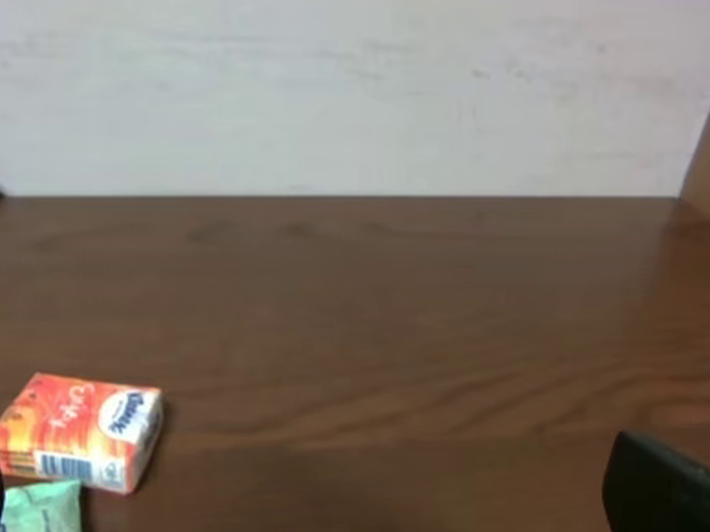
the spot at pixel <326, 79> farther than the orange box at pixel <77, 432> by:
304 mm
the spot at pixel <147, 393> depth (from camera):
307 mm
the spot at pixel <637, 309> camera distance:
501 mm
the spot at pixel <410, 368> depth value:
400 mm
